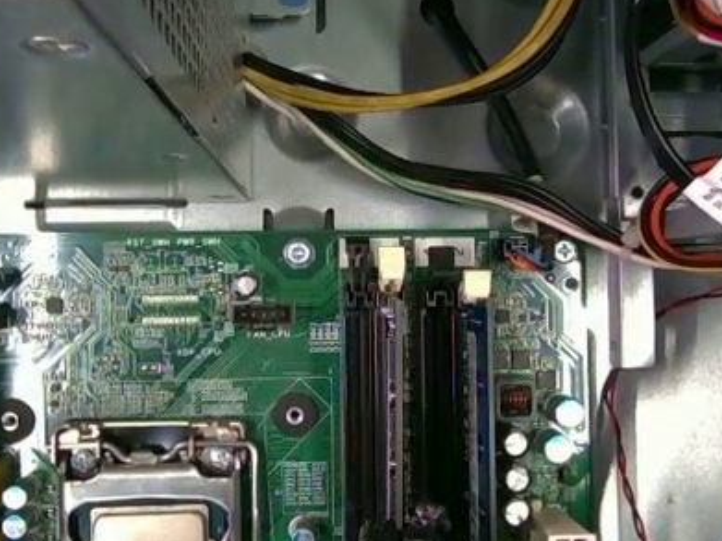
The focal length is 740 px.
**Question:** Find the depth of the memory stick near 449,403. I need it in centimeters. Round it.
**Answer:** 19 cm

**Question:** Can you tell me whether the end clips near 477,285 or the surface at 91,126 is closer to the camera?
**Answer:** The surface at 91,126

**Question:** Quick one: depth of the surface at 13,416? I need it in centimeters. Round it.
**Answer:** 19 cm

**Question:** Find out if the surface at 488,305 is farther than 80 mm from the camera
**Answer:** Yes

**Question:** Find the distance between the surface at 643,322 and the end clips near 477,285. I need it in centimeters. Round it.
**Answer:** 6 cm

